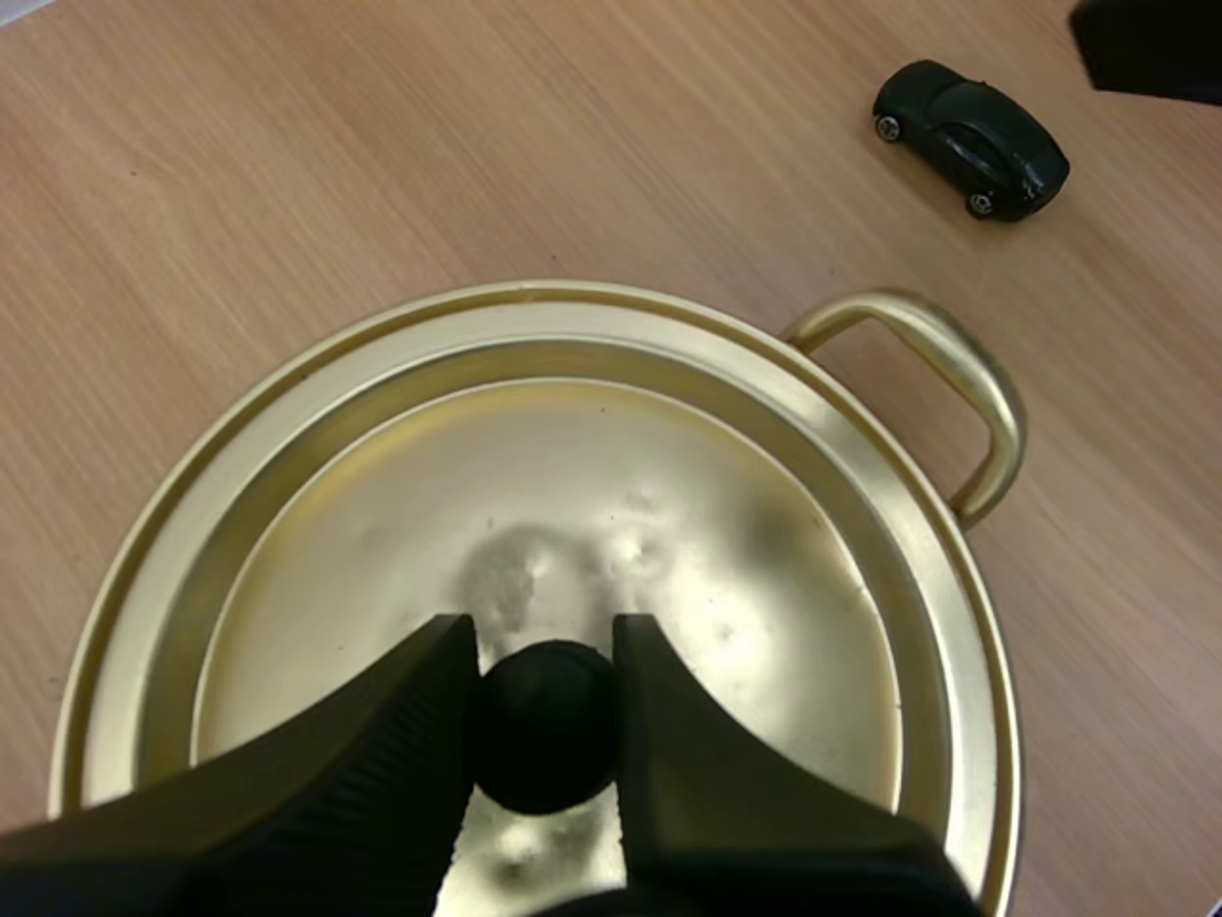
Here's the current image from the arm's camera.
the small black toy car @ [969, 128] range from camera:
9.4 inches
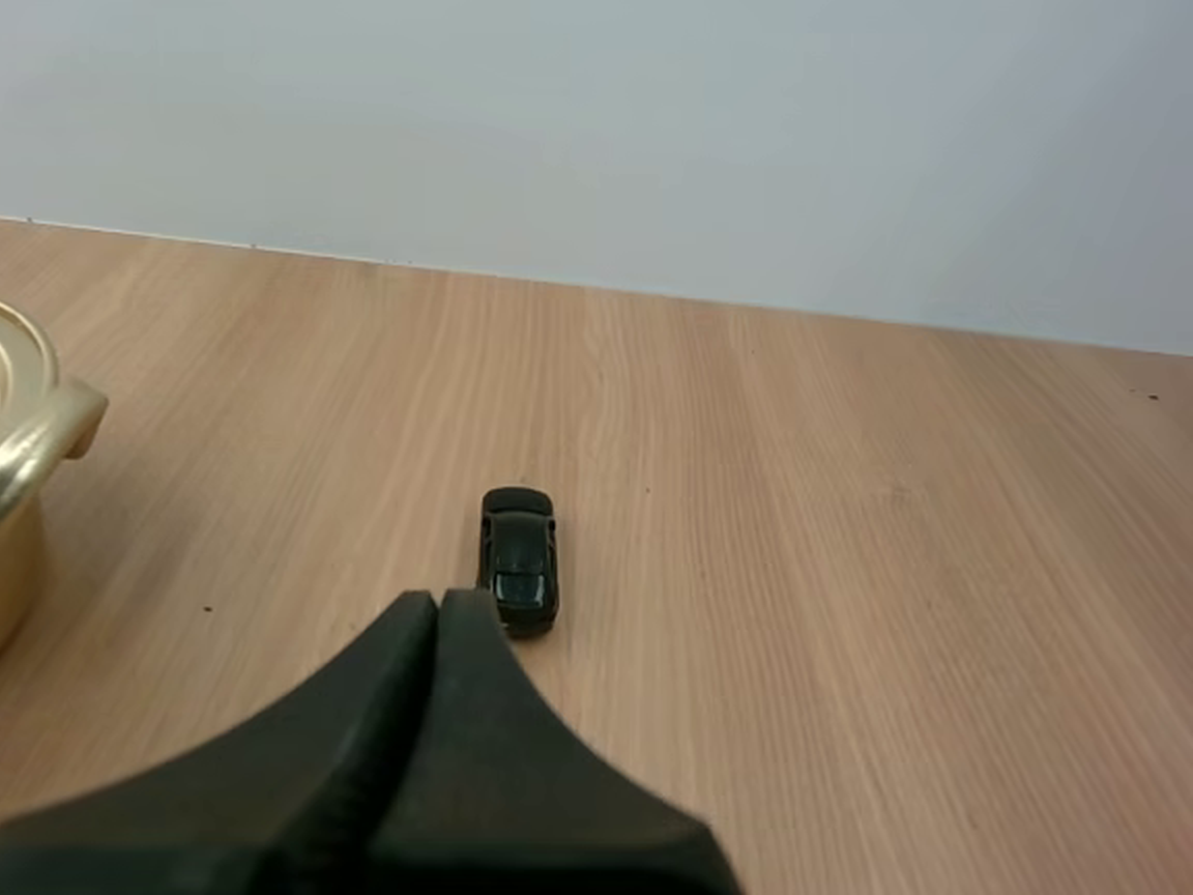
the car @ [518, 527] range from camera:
11.0 inches
